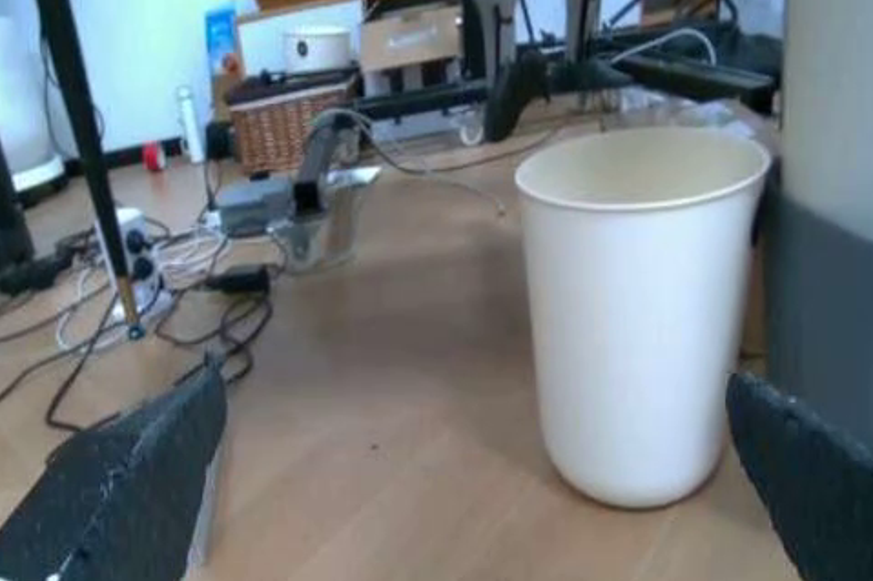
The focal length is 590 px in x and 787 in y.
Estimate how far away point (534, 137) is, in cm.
183.9
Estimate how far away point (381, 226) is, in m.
1.412
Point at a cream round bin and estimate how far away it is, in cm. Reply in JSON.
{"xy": [635, 217], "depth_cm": 47.1}
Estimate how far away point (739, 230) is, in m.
0.484
